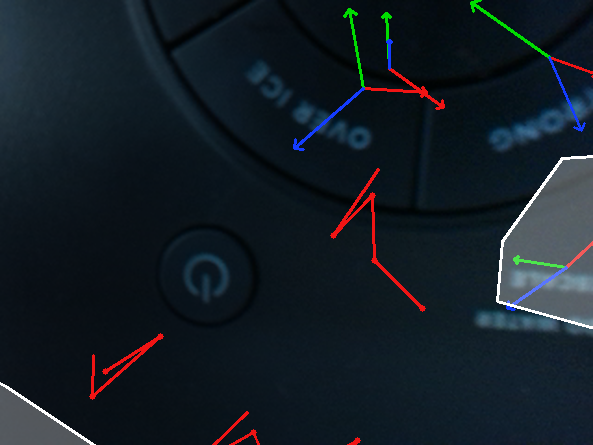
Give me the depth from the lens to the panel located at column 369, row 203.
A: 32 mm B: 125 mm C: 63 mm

C

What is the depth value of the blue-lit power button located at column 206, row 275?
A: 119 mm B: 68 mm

B

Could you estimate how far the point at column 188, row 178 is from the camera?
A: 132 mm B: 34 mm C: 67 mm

C

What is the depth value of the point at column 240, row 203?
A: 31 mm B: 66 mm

B

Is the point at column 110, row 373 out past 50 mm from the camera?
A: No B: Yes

B

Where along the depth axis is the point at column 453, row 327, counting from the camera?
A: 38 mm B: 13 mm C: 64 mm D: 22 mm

C

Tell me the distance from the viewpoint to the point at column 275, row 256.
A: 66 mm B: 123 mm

A

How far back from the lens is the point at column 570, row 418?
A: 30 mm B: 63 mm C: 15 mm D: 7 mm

B

